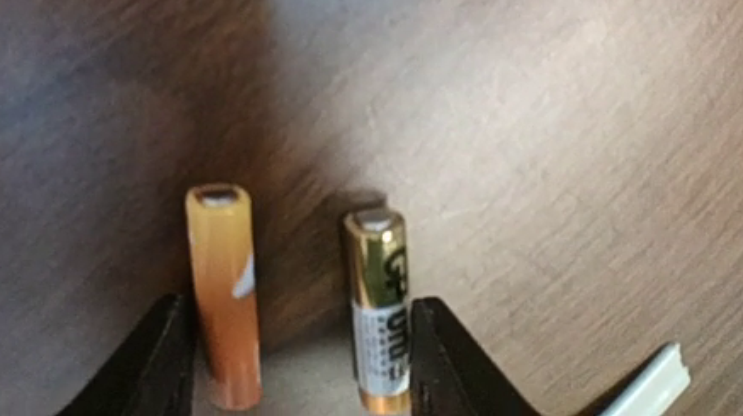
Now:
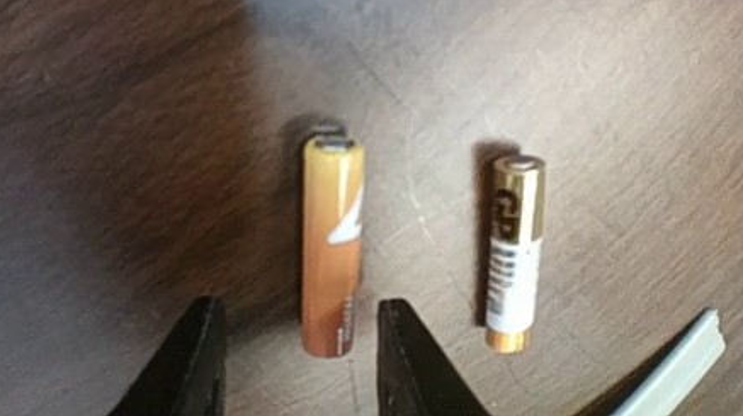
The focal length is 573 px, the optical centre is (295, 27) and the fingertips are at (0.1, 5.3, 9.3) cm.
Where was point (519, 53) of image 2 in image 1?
[418, 90]
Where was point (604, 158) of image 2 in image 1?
[530, 199]
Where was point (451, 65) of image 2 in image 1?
[333, 107]
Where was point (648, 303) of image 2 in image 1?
[595, 343]
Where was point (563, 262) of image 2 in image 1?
[485, 309]
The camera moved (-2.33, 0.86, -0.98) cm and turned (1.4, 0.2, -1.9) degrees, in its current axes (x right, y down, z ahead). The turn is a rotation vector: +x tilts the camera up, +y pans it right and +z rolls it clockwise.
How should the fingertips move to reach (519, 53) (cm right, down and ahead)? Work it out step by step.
Same point in image 1: (418, 90)
Lens distortion: too large to triangulate
Depth ≈ 10.5 cm
Right of the camera ≈ 4.3 cm
Down from the camera ≈ 0.5 cm
From the fingertips = (right, down, depth) − fingertips = (4.3, 0.5, 10.5) − (0.1, 5.3, 9.3) = (4.2, -4.8, 1.2) cm
Between the fingers? no
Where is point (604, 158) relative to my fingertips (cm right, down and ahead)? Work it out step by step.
Same point in image 1: (530, 199)
Lens distortion: too large to triangulate
Depth ≈ 11.0 cm
Right of the camera ≈ 6.7 cm
Down from the camera ≈ 2.9 cm
From the fingertips = (right, down, depth) − fingertips = (6.7, 2.9, 11.0) − (0.1, 5.3, 9.3) = (6.6, -2.4, 1.7) cm
Between the fingers? no
